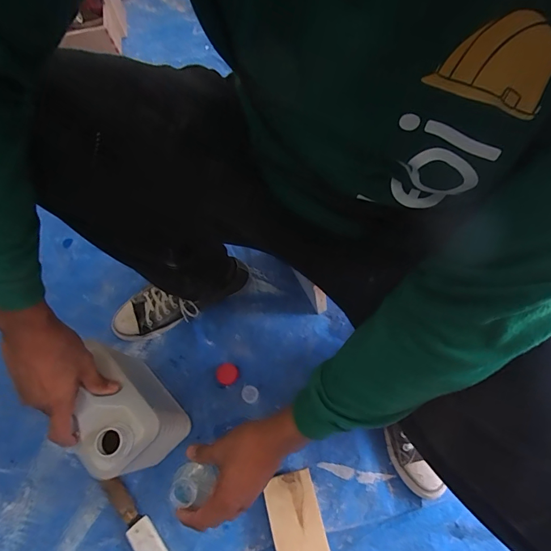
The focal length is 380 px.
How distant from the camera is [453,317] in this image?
28.4 centimetres

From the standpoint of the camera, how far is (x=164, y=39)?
1074 mm

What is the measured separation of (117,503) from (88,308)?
0.368 metres

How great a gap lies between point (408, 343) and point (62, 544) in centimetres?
69.4

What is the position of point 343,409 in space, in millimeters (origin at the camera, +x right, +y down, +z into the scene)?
(65, 128, 363)

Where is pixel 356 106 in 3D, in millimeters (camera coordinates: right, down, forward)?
(59, -124, 277)

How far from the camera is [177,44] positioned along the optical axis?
3.488ft

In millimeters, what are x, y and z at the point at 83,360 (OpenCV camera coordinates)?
(-237, 105, 468)

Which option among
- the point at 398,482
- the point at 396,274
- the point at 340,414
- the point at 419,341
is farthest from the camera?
the point at 398,482

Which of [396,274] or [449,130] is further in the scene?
[396,274]

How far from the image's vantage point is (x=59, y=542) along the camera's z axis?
64.0 centimetres

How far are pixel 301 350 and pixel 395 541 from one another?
1.079 feet

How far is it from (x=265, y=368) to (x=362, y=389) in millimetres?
390

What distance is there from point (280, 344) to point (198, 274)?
209 mm

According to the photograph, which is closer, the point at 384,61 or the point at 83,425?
the point at 384,61

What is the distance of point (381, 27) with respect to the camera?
0.811ft

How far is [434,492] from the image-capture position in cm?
59.6

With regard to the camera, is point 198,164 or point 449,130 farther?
point 198,164

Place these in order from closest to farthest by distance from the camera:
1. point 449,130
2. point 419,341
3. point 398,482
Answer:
point 449,130 → point 419,341 → point 398,482

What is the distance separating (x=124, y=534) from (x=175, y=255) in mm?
479

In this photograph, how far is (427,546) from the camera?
583 mm

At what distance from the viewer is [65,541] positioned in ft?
2.099

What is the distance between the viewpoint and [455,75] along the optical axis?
0.694ft
